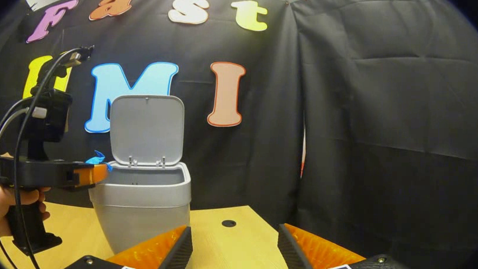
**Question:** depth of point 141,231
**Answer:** Approximately 0.274 meters.

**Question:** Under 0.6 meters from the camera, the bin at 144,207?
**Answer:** Yes

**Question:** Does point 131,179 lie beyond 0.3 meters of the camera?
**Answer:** Yes

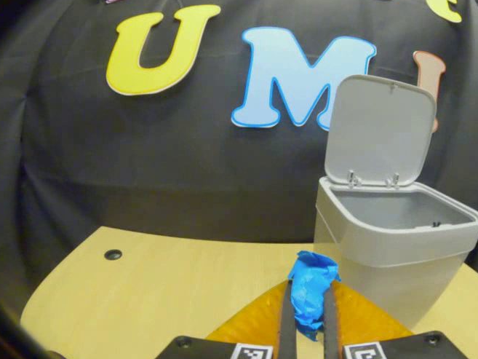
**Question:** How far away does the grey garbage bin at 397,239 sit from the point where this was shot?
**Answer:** The camera is 0.184 meters from the grey garbage bin at 397,239.

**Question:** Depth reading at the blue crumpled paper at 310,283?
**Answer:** The blue crumpled paper at 310,283 sits about 0.120 meters away.

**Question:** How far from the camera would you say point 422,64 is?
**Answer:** 0.481 meters.

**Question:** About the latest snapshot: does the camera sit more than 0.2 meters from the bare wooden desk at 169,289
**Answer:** Yes

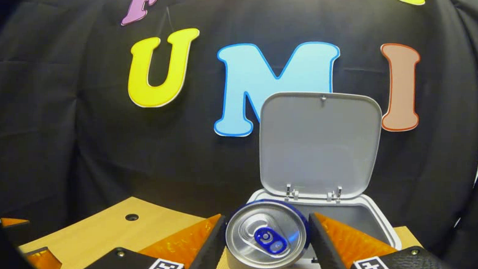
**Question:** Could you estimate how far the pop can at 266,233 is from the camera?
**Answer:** Looks like 0.119 meters.

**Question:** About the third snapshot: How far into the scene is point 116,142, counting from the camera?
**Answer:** It's about 0.688 meters away.

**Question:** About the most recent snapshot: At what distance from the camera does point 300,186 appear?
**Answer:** The depth is 0.312 meters.

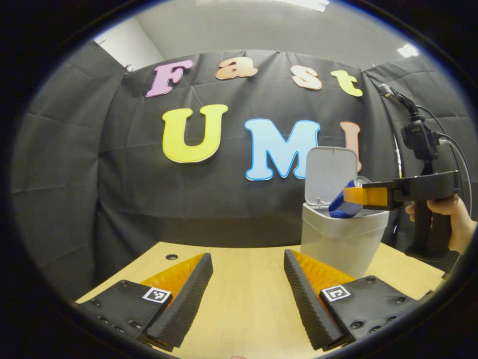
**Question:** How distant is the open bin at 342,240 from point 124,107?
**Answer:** They're about 1.286 meters apart.

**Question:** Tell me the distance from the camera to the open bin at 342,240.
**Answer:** It's about 0.276 meters away.

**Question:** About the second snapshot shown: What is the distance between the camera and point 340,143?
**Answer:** About 0.361 meters.

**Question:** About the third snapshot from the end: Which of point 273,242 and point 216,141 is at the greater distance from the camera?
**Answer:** Point 273,242 is more distant.

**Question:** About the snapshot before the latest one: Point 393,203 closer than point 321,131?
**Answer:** No

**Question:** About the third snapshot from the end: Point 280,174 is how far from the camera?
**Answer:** Maybe 0.622 meters.

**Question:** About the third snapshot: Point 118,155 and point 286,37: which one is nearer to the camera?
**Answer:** The nearer one is point 286,37.

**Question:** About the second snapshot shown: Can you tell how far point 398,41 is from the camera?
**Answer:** 0.478 meters or so.

